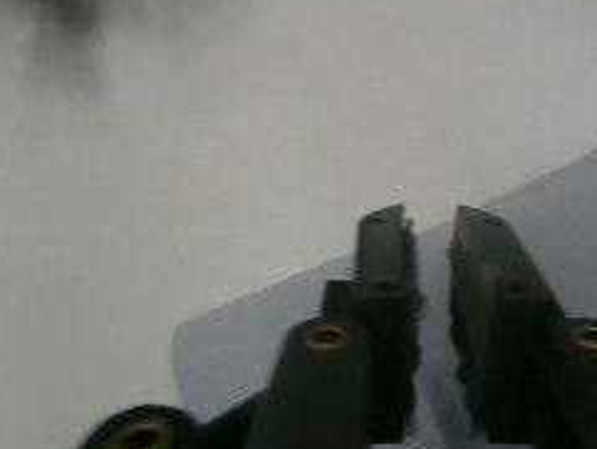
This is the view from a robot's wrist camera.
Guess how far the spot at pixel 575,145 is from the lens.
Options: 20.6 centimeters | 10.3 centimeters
20.6 centimeters
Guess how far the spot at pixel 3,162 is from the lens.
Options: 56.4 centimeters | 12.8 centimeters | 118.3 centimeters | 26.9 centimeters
26.9 centimeters
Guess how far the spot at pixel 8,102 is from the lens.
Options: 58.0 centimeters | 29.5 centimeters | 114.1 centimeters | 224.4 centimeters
29.5 centimeters
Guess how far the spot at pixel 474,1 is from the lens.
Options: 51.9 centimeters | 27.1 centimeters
27.1 centimeters
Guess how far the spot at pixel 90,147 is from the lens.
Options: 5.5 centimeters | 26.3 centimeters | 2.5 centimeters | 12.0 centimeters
26.3 centimeters
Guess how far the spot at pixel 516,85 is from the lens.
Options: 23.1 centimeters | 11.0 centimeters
23.1 centimeters
